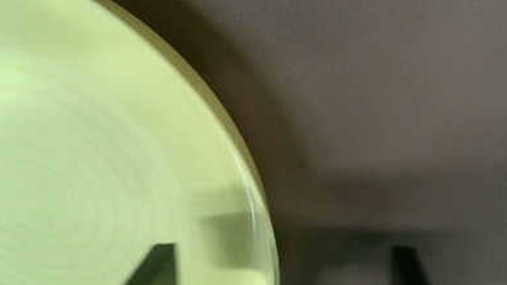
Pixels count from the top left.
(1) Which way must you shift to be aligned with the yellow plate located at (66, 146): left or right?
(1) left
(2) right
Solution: 1
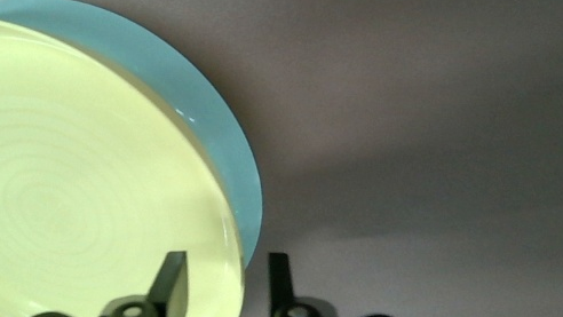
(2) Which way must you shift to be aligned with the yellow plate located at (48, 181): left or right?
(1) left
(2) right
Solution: 1
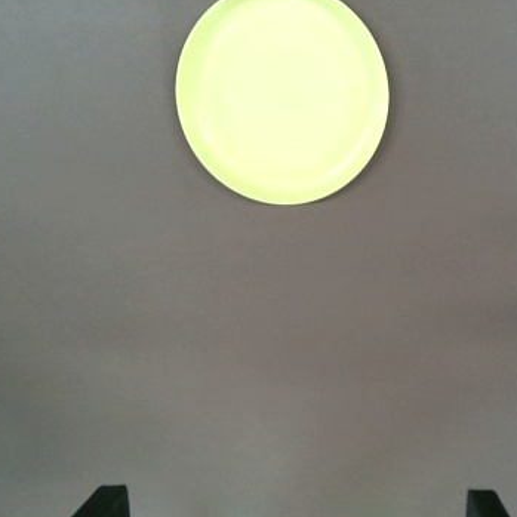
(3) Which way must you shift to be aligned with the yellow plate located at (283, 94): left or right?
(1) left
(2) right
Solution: 1
